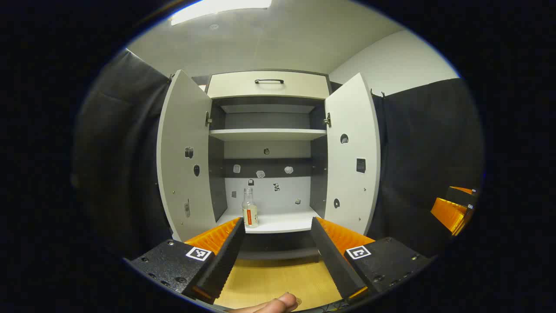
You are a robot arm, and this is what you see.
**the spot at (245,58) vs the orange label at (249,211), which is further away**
Depth comparison of the spot at (245,58) and the orange label at (249,211): the farther is the spot at (245,58).

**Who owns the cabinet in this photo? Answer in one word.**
Unknown

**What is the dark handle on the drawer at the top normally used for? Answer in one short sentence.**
It is used to pull the drawer open.

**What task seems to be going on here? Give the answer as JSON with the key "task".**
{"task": "picking up or placing a bottle in an open cabinet"}

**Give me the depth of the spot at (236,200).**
The camera sees the spot at (236,200) at a depth of 72.2 cm.

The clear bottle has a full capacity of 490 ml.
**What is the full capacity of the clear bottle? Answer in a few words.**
490 ml

